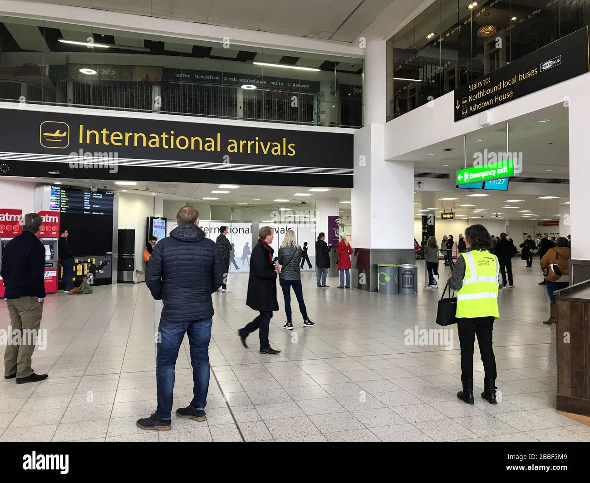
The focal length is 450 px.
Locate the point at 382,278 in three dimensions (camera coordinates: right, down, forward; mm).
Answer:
(2311, 968, 11773)

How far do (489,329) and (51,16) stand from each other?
40.1 ft

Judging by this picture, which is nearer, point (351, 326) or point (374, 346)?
point (374, 346)

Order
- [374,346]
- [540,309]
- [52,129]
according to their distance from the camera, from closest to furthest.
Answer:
[374,346] → [540,309] → [52,129]

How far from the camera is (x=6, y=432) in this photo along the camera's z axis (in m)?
3.25

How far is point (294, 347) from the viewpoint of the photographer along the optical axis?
5977 millimetres

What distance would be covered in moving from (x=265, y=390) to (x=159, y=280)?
5.33 ft

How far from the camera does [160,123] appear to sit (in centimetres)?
1152

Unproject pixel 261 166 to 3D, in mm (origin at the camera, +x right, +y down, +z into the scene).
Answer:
(-917, -2071, 12297)

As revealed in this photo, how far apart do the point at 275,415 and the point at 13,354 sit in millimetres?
2883

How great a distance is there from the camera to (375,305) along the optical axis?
31.9 ft

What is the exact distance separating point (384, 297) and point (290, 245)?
16.2 ft

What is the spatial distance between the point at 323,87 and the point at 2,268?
10512mm

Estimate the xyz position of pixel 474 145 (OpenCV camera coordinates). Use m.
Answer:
(3.96, -2.12, 9.84)

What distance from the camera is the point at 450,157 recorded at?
1129 cm

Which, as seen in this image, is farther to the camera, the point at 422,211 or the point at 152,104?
the point at 422,211

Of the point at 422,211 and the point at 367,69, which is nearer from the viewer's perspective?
the point at 367,69

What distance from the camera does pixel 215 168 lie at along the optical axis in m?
12.0

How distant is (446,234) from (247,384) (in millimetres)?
36585

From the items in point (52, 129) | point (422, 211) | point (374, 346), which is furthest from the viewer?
point (422, 211)

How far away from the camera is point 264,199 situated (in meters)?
19.0

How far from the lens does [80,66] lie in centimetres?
1121

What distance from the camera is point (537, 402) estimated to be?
3.94 metres
